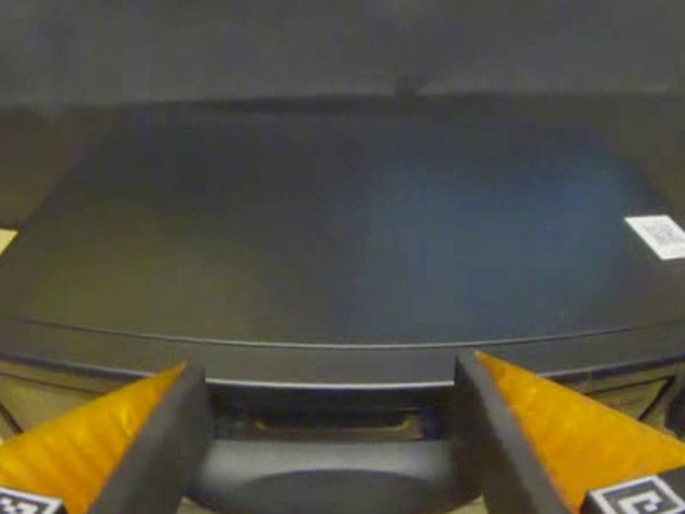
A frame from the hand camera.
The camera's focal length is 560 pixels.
> i need the depth for pixel (102, 102)
a) 18in b) 33in
a
> Which is further into the scene, pixel (97, 290) or pixel (266, 175)?
a) pixel (266, 175) b) pixel (97, 290)
a
> How far does pixel (106, 470) lie from the point of view of this shot?
a) 7in b) 12in c) 4in d) 21in
c
